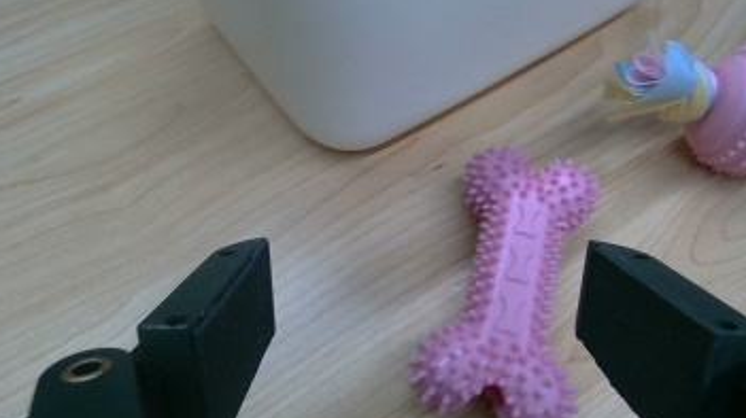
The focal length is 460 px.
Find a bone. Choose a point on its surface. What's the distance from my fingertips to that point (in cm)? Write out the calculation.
Where the fingertips would meet: at (422, 272), depth: about 11.4 cm
Bone: at (515, 287), depth: about 17.1 cm
Forward = object depth - fingertip depth = 17.1 - 11.4 = 5.7 cm
Right of the fingertips: about 3.9 cm
Down from the fingertips: about 0.9 cm
Distance = sqrt(forward^2 + right^2 + down^2) = sqrt(5.7^2 + 3.9^2 + 0.9^2) = 7.0 cm
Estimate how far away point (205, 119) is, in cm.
24.6
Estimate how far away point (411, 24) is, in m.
0.172
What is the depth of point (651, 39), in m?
0.272
